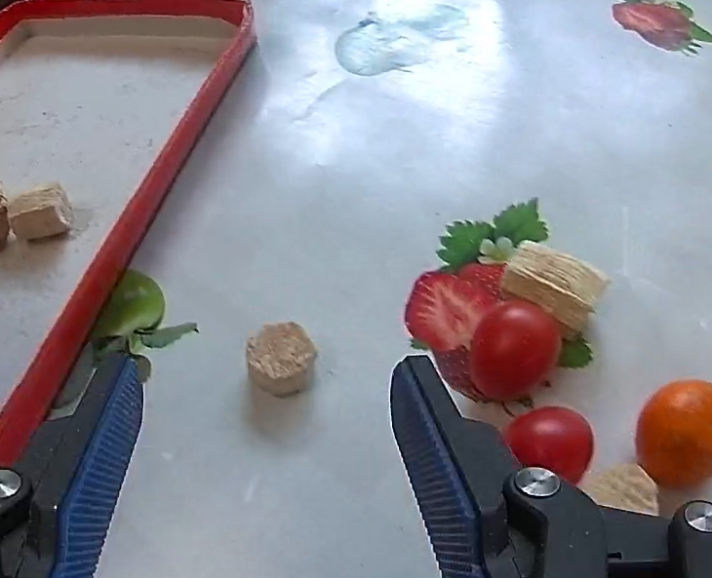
the spot at (x=353, y=560) range from camera (mm) = 181
depth to the spot at (x=273, y=541) (mm) = 186
camera-to-spot at (x=315, y=180) distance (mm) = 277
Distance (the spot at (x=315, y=180), the spot at (x=507, y=548)) (mm) = 222
the spot at (x=688, y=109) to the spot at (x=353, y=560) dist (mm) = 276
the spot at (x=285, y=361) depth (from camera) (mm) = 206
the spot at (x=507, y=548) camera distance (mm) = 77
closest to lens, the spot at (x=545, y=308) or the spot at (x=688, y=109) = spot at (x=545, y=308)
